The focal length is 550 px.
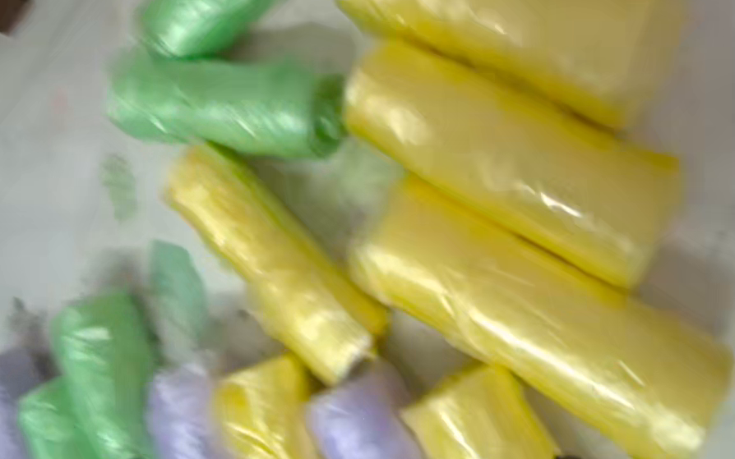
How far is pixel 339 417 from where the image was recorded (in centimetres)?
19.5

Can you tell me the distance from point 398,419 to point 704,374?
9.1cm

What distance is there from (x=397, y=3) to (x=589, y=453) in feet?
0.500

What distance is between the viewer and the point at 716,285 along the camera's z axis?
0.175 metres

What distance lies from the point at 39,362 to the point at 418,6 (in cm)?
28.1

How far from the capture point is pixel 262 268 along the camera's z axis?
204mm

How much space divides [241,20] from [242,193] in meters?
0.068

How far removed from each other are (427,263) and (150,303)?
6.34 inches

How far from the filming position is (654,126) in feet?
0.585

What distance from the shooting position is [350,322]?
190mm

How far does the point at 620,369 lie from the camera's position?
15.6cm

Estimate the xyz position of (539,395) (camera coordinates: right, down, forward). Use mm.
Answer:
(57, 51, 194)

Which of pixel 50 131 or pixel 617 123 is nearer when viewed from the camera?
pixel 617 123

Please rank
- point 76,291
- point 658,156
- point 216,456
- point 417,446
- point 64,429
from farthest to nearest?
point 76,291, point 64,429, point 216,456, point 417,446, point 658,156

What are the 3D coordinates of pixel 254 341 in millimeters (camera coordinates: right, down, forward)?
(-51, 45, 250)

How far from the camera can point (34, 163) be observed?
0.310 meters

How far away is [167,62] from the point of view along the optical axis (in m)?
0.224

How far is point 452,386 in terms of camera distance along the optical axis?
0.180 m

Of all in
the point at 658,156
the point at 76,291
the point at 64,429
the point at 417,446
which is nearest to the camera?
the point at 658,156

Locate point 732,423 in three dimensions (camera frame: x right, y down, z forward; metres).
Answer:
(0.109, 0.053, 0.176)

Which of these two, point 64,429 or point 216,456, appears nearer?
point 216,456

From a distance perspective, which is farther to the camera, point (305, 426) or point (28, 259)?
point (28, 259)

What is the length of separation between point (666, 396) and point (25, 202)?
1.071ft
